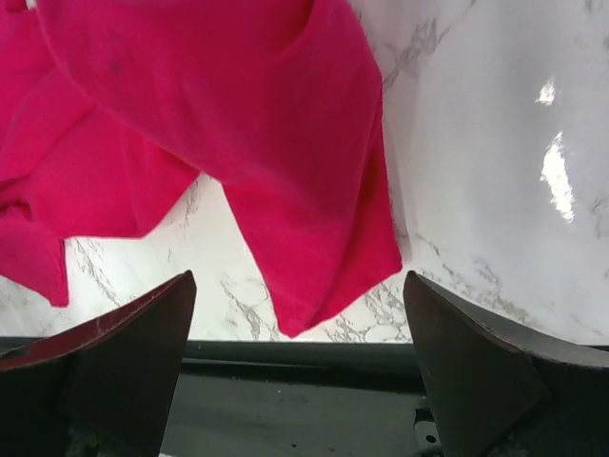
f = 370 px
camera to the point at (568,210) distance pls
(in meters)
0.163 m.
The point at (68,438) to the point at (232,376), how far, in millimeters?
260 mm.
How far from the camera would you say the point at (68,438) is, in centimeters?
7.0 cm.
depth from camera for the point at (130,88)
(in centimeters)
12.9 cm.
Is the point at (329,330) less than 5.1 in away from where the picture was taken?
No.
